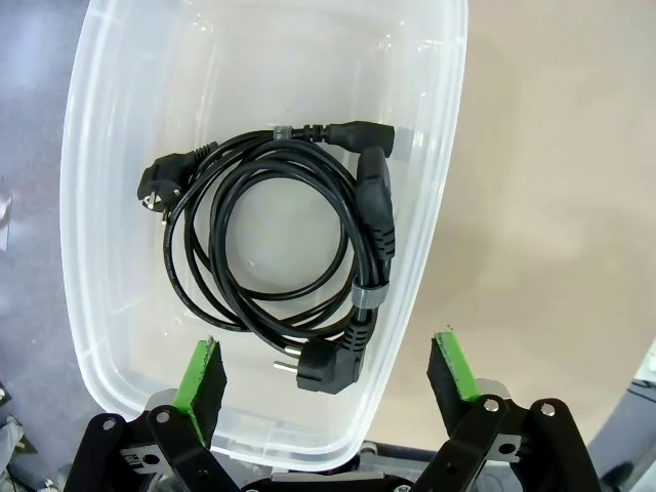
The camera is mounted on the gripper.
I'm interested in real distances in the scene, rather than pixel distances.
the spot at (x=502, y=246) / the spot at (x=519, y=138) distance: 9.3 cm
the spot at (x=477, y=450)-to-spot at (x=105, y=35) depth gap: 8.9 cm
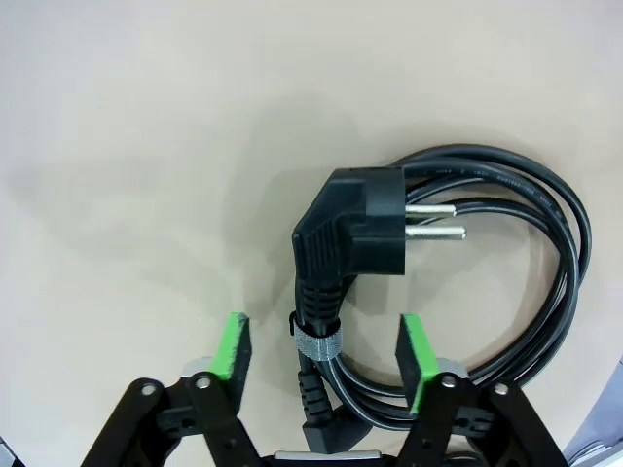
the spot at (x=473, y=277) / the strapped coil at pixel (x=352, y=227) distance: 8.2 cm
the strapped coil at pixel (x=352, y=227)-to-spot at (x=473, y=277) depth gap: 4.6 cm
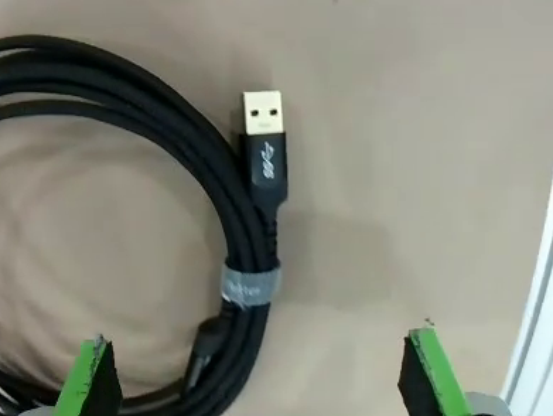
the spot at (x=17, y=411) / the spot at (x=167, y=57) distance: 15.1 cm
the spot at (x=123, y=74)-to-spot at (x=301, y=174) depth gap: 2.5 cm
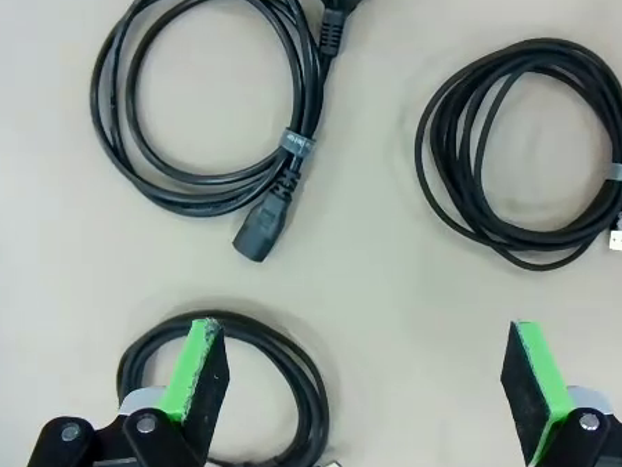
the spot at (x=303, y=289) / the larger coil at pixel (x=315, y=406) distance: 8.0 cm
